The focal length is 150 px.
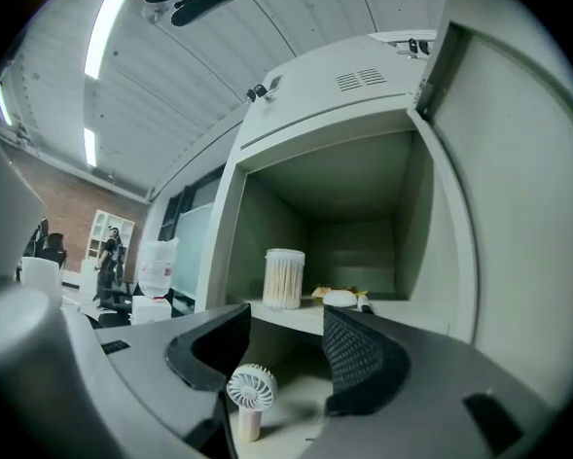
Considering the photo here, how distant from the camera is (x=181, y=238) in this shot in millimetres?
2137

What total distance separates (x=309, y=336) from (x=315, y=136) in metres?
0.578

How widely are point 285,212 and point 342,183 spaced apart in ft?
0.580

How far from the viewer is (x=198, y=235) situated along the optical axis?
72.37 inches

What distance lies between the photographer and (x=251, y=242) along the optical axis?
284mm

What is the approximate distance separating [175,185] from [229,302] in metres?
3.385

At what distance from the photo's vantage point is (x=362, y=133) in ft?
0.467

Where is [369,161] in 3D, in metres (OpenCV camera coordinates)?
(0.136, -0.112, 0.212)

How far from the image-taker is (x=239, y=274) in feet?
0.824

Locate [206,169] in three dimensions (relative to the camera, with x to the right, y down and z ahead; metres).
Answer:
(-1.310, -0.987, 2.157)

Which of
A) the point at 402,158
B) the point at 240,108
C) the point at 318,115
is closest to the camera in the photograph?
the point at 318,115

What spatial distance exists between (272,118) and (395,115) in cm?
17.9

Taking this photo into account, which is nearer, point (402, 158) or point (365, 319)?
point (365, 319)

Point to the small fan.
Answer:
(249, 389)

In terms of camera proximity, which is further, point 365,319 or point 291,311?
point 291,311

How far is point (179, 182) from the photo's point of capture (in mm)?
2476

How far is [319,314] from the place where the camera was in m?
0.154

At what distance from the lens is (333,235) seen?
1.703ft
